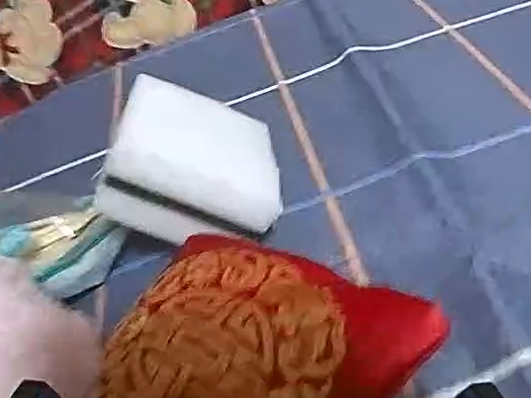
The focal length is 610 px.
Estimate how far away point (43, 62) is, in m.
0.379
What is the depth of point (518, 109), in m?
0.220
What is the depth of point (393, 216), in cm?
20.0
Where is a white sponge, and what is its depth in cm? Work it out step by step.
Pixel: (193, 166)
Opposite edges: (110, 142), (282, 203)
Size in the image = √((282 − 110)² + (203 − 142)²) = 182 px
True size ≈ 5.7 cm
Distance from the camera = focal length × true size / size in the image = 610 × 5.7 / 182 = 19.1 cm
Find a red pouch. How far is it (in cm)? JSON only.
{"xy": [247, 378], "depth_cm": 13.3}
